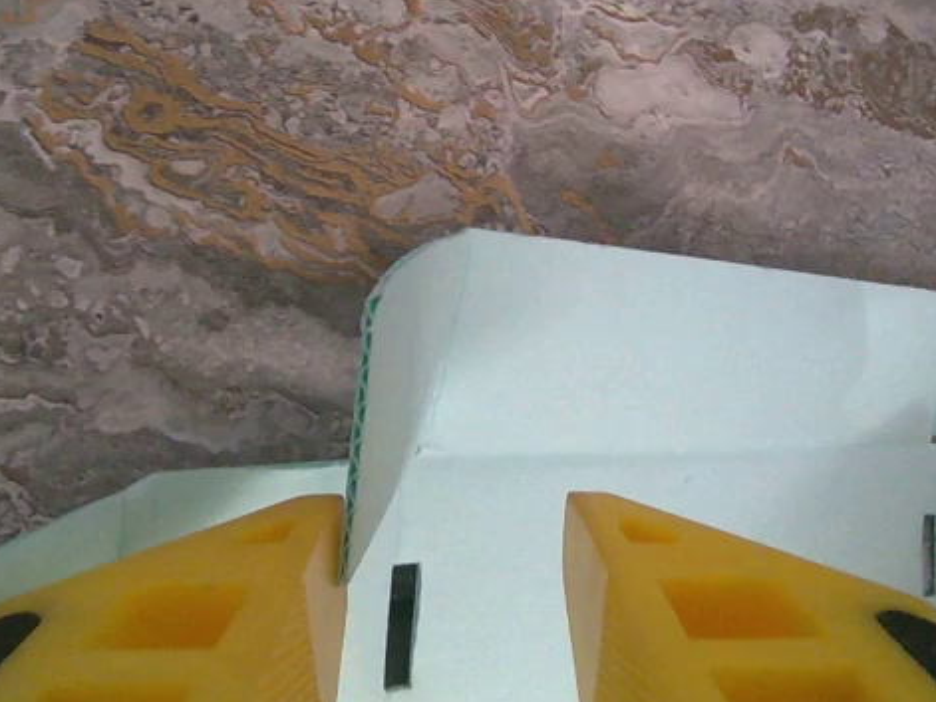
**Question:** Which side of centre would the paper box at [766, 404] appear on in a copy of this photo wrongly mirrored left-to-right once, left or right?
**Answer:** Left.

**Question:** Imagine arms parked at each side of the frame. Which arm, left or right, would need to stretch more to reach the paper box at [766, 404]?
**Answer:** Left.

